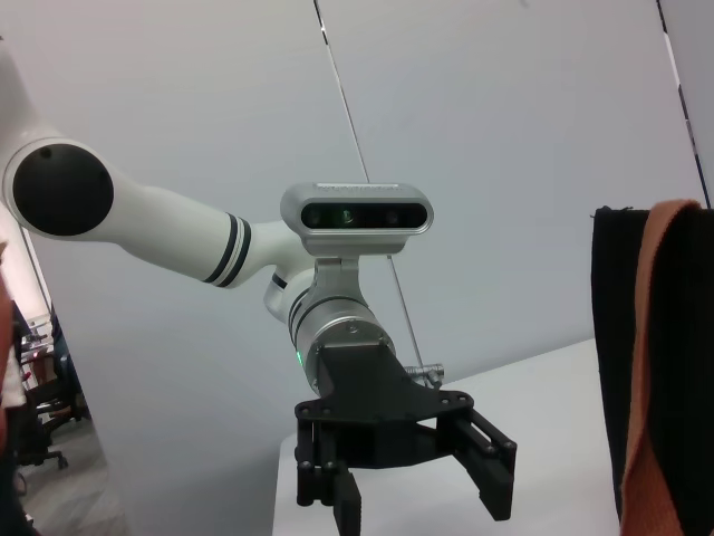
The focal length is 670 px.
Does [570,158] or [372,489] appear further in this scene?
[570,158]

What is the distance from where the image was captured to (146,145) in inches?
29.85

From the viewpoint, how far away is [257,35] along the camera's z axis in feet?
2.49

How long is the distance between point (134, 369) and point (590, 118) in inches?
24.09

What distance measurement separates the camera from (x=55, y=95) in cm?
74.3

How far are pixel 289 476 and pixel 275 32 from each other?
0.48m

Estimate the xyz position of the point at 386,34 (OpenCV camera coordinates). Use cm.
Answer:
(2.5, -26.9, 77.5)

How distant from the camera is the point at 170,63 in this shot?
0.75 meters

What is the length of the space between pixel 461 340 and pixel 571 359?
0.420 feet

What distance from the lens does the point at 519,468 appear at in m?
0.53

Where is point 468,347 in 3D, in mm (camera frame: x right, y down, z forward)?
(125, 95, 819)

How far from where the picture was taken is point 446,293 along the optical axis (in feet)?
2.66

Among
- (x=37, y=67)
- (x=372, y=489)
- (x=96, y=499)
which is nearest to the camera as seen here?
(x=372, y=489)

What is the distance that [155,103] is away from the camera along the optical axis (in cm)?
75.5

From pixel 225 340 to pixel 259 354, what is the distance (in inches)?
1.67

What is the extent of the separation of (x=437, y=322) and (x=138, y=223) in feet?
1.45

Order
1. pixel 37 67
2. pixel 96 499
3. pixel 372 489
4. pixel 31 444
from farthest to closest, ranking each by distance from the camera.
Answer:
pixel 31 444 > pixel 96 499 > pixel 37 67 > pixel 372 489

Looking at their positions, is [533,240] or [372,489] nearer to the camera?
[372,489]

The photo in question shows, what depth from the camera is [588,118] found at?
813 millimetres

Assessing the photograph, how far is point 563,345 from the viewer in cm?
83.1

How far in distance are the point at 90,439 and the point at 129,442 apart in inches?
152.03

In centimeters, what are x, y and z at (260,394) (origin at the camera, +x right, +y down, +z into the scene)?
(-12.3, 14.8, 80.1)
